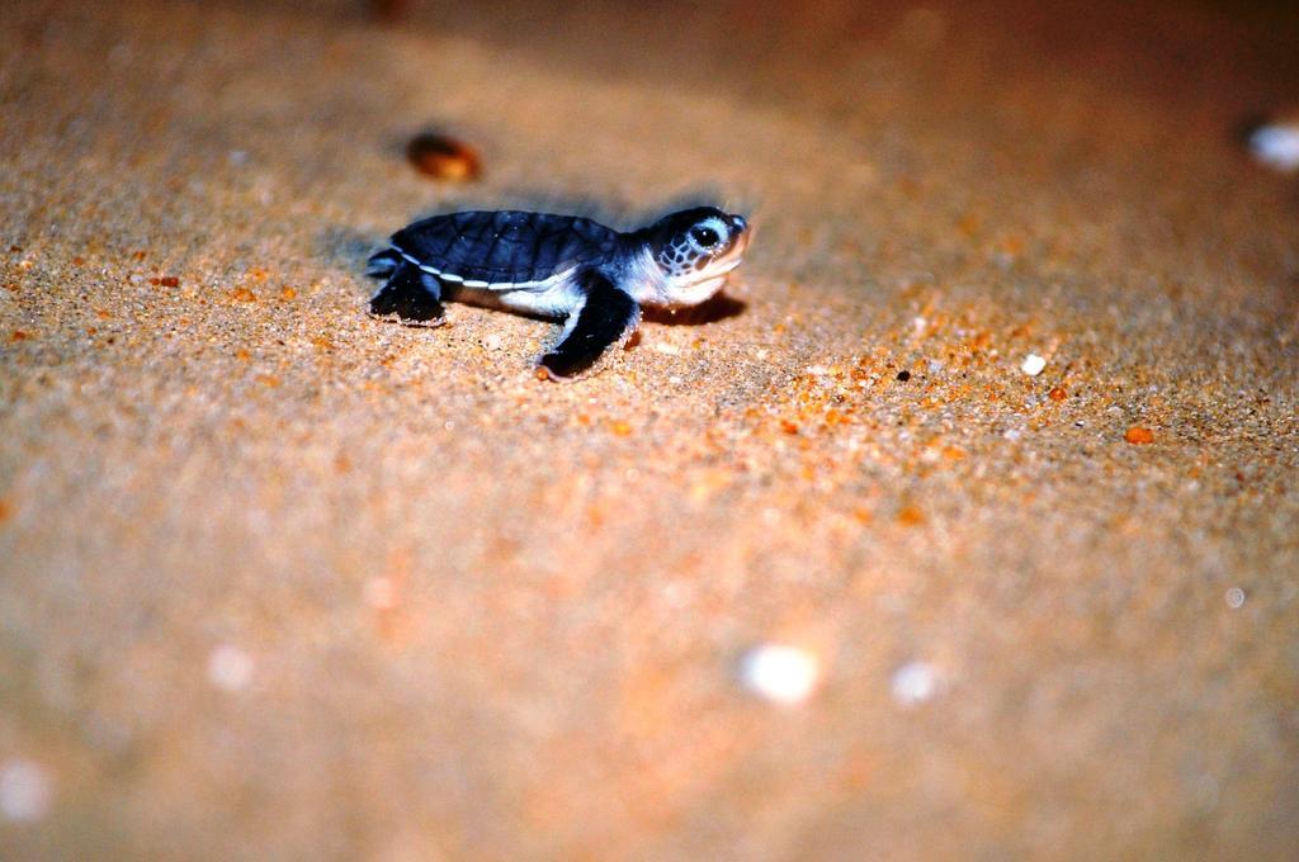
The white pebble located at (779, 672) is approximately 1 cm in width.
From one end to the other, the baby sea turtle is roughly 7 cm.
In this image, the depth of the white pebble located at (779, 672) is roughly 15 cm.
